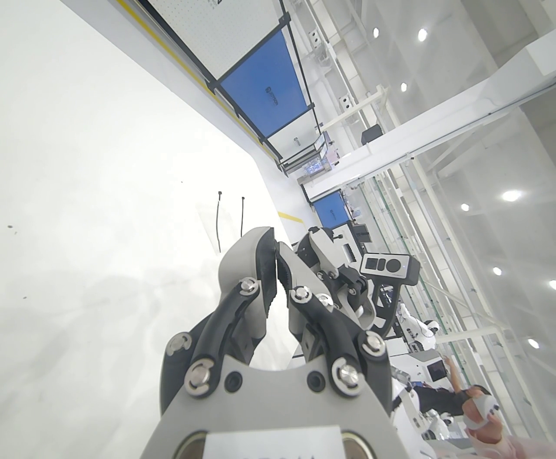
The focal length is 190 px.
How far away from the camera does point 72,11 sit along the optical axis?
0.747 feet

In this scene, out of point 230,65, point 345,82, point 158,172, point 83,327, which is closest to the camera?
point 83,327

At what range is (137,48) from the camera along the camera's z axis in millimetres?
1011

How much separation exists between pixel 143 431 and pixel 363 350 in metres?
0.194

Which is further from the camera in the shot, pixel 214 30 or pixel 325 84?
pixel 325 84

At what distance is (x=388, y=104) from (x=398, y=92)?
8.22 inches

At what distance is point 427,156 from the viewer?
3648 mm

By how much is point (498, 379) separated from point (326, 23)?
7693 mm

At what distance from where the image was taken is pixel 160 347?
18.8cm

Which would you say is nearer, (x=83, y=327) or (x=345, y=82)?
(x=83, y=327)

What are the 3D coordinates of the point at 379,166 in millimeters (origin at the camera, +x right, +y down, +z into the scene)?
(1701, -1015, 2999)

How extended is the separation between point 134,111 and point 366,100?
444.1 cm

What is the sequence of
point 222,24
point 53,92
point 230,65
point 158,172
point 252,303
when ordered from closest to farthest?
point 252,303
point 53,92
point 158,172
point 222,24
point 230,65

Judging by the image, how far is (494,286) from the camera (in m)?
3.345

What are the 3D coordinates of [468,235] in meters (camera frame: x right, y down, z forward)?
(3.580, 0.072, 3.499)

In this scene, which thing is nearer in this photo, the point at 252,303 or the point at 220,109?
the point at 252,303

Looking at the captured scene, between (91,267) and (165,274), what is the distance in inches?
2.73

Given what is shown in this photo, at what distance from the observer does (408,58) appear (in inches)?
126.67

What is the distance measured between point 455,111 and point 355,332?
12.043ft

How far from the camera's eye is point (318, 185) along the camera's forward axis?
3480 millimetres

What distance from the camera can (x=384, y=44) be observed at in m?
3.505

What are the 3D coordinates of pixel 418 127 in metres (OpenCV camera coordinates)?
(2.051, -1.441, 2.676)

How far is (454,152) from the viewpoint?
3.244m
